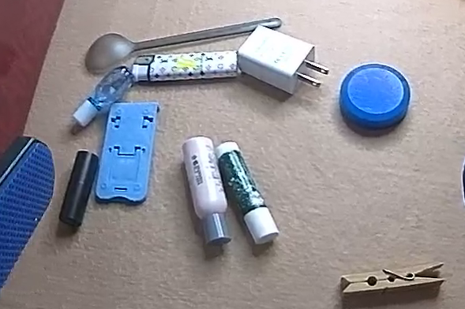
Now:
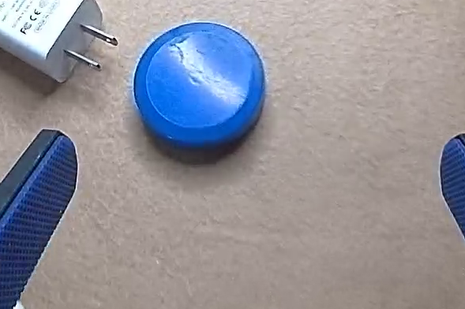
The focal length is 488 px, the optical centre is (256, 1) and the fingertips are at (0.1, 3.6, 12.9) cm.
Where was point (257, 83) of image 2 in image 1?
[407, 95]
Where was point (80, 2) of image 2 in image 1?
[309, 50]
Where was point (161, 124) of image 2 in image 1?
[358, 113]
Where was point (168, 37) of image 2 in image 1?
[358, 70]
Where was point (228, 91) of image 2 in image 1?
[392, 98]
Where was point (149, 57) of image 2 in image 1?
[348, 80]
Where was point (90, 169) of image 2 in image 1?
[310, 139]
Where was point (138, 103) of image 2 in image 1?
[341, 104]
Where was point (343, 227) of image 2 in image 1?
[452, 170]
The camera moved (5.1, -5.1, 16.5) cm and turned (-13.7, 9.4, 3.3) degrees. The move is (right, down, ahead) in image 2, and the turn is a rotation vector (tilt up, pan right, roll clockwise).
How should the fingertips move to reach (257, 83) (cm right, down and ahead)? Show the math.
In image 1: (407, 95)
Lens distortion: small
With the camera's turn undone = (407, 95) rotated by (13.7, -9.4, -3.3) degrees = (323, -30)
Shift in y = -30 - 83 = -113 px
Pixels from centre = -30 - 1 = -31 px
Depth = (focal length * move down - pixels from centre * move ahead) / shift = (488 * (-5.1) - (-31) * 16.5) / (-113) = (-2488.8 - (-511.5)) / (-113) = -1977.3 / (-113) = 17.5 cm
Right of the camera = (x - centre x) * depth / focal length = (257 - 256) * 17.5 / 488 = 0.0 cm
Down from the camera = (y - centre y) * depth / focal length = (83 - 1) * 17.5 / 488 = 2.9 cm
From the fingertips = (right, down, depth) - fingertips = (0.0, 2.9, 17.5) - (0.1, 3.6, 12.9) = (-0.1, -0.7, 4.6) cm
Between the fingers? no
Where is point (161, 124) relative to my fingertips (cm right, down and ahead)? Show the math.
In image 1: (358, 113)
Lens distortion: small
With the camera's turn undone = (358, 113) rotated by (13.7, -9.4, -3.3) degrees = (277, -10)
Shift in y = -10 - 124 = -134 px
Pixels from centre = -10 - 1 = -11 px
Depth = (focal length * move down - pixels from centre * move ahead) / shift = (488 * (-5.1) - (-11) * 16.5) / (-134) = (-2488.8 - (-181.5)) / (-134) = -2307.3 / (-134) = 17.2 cm
Right of the camera ≈ -3.5 cm
Down from the camera ≈ 4.5 cm
From the fingertips = (right, down, depth) - fingertips = (-3.5, 4.5, 17.2) - (0.1, 3.6, 12.9) = (-3.6, 0.9, 4.3) cm
Between the fingers? no
